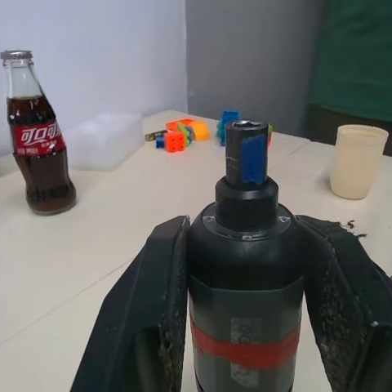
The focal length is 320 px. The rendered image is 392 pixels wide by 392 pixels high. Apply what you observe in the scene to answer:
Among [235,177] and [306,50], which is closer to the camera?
[235,177]

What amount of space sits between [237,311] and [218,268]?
12mm

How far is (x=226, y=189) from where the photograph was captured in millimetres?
81

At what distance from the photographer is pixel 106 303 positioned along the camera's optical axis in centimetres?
6.6

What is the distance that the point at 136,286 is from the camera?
66 millimetres

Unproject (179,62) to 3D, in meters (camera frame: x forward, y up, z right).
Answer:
(0.864, 0.358, -0.044)

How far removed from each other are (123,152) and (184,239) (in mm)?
499

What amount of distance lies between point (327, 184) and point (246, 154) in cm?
42.6

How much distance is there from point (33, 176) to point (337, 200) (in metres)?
0.383

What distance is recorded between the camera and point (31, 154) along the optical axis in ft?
1.236

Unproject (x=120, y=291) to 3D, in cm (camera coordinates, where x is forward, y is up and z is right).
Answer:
(6.7, -2.0, -1.5)

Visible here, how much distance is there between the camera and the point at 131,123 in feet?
1.926

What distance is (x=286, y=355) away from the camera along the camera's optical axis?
0.087 metres

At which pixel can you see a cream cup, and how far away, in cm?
(356,159), 39.3 cm

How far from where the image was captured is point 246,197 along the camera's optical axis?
0.256 feet

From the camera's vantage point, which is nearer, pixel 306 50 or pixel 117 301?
pixel 117 301

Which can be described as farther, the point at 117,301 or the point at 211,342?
the point at 211,342

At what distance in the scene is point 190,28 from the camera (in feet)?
2.761
